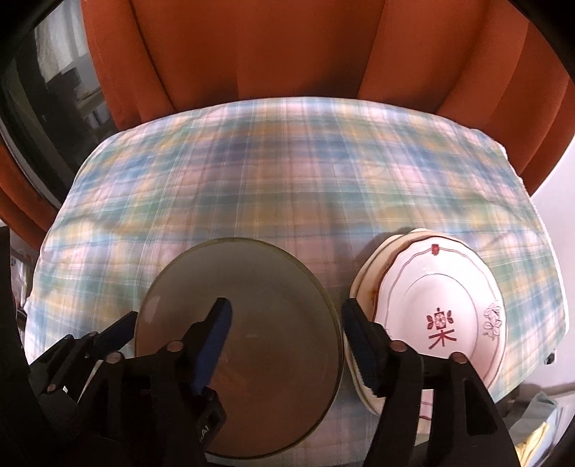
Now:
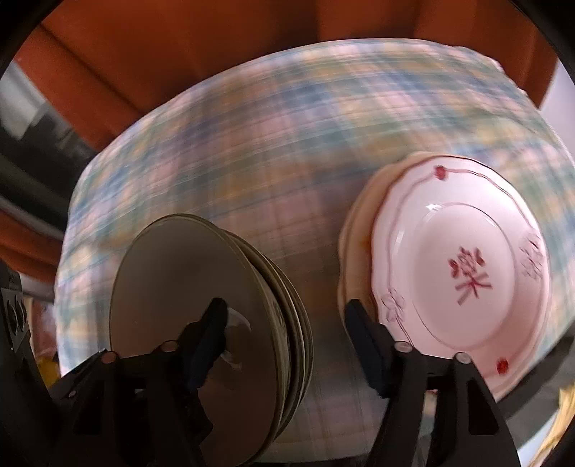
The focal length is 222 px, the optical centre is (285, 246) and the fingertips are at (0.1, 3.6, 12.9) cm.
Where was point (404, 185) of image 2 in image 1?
[407, 254]
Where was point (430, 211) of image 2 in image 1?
[421, 276]
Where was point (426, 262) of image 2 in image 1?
[411, 314]
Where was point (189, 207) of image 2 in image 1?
[213, 221]
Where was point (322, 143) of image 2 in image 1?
[344, 200]
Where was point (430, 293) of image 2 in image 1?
[410, 338]
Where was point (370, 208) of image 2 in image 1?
[379, 267]
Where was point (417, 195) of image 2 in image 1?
[415, 264]
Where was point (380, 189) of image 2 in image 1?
[390, 255]
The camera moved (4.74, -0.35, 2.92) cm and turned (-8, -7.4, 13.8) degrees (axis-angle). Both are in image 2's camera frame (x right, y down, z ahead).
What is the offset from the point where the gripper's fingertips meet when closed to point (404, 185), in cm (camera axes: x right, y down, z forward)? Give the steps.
Same point in image 1: (407, 254)
Lens distortion: too large to triangulate
Estimated depth ≈ 13.2 cm
Right of the camera ≈ 8.1 cm
Down from the camera ≈ -4.1 cm
From the fingertips = (right, down, depth) - fingertips = (8.1, -4.1, 13.2) - (0.1, 3.6, 12.9) = (8.0, -7.7, 0.3) cm
Between the fingers? no
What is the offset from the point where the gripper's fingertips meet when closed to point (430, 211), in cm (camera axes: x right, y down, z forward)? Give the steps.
Same point in image 1: (421, 276)
Lens distortion: too large to triangulate
Estimated depth ≈ 13.7 cm
Right of the camera ≈ 10.7 cm
Down from the camera ≈ -2.6 cm
From the fingertips = (right, down, depth) - fingertips = (10.7, -2.6, 13.7) - (0.1, 3.6, 12.9) = (10.6, -6.2, 0.8) cm
Between the fingers? no
